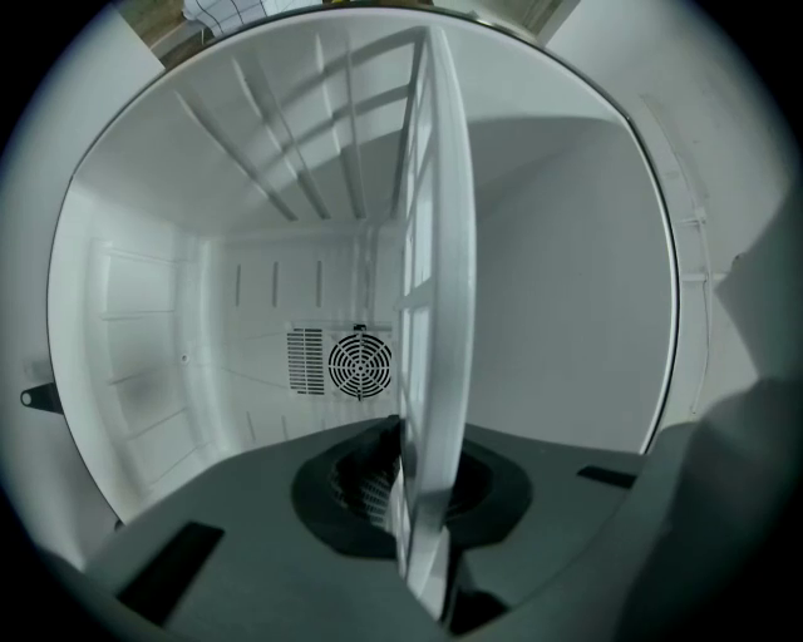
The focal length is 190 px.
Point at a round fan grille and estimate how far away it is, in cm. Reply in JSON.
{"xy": [360, 364], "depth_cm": 22.4}
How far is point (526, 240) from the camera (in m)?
0.13
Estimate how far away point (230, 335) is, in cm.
21.8
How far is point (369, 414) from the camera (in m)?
0.24
